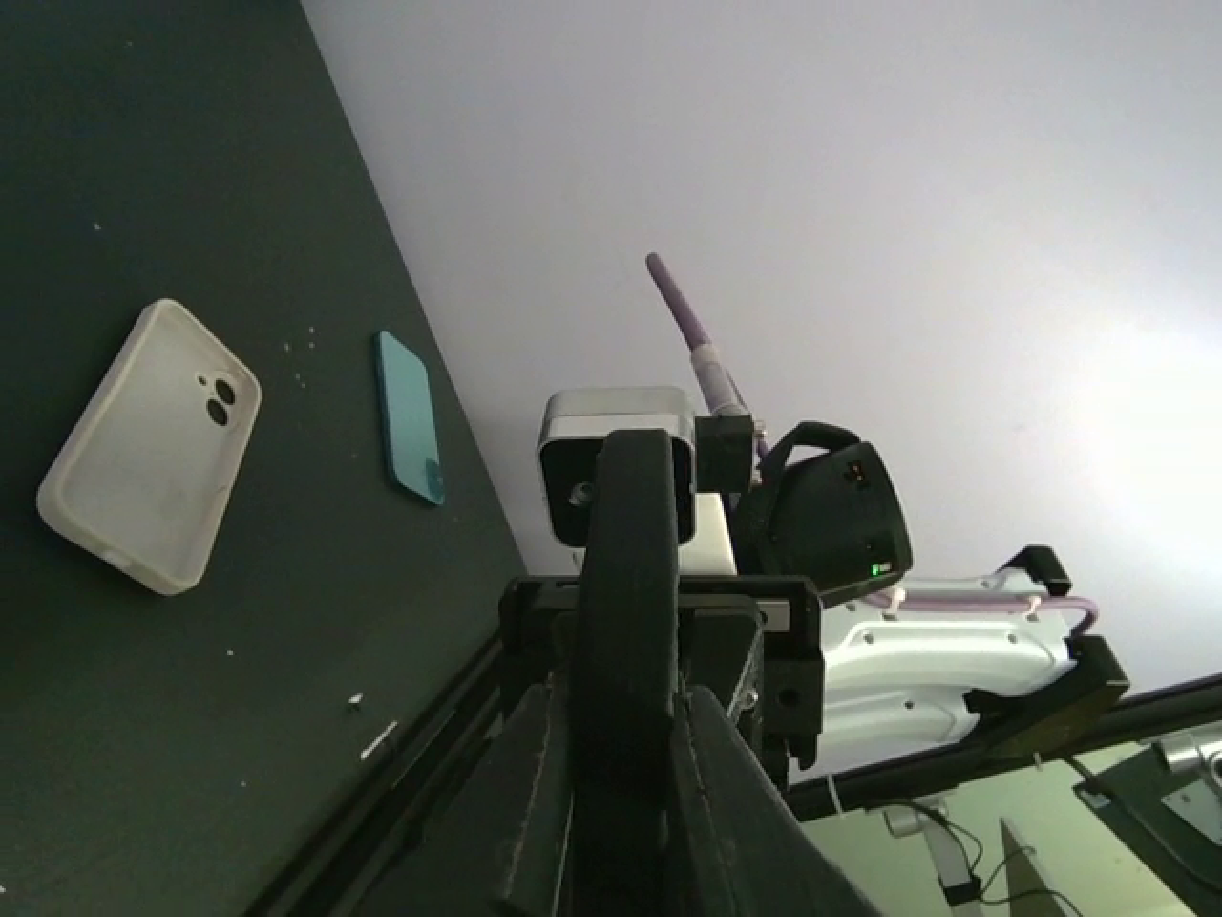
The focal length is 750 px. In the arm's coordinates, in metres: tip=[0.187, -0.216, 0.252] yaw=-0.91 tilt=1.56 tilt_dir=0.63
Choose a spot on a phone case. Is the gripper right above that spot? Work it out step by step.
Phone case: pixel (138, 486)
Spot straight below the gripper: left of the image
Gap right in the image ~ -0.008 m (as if seen from straight overhead; perspective puts the point's pixel right of the landing spot)
Gap up in the image ~ 0.221 m
Image right, in the arm's axes = (cos(yaw), sin(yaw)) = (cos(-0.91), sin(-0.91)) = (0.614, -0.790)
Image up, in the arm's axes = (-sin(yaw), cos(yaw)) = (0.790, 0.614)
Move = gap right * image right + gap up * image up = -0.008 * (0.614, -0.790) + 0.221 * (0.790, 0.614) = (0.170, 0.142) m
Target = tip + move = (0.187, -0.216) + (0.170, 0.142) = (0.357, -0.074) m
Length of the move = sqrt(0.170**2 + 0.142**2) = 0.222 m
Lined up (within 0.02 m)? 0.222 >= 0.02, so no
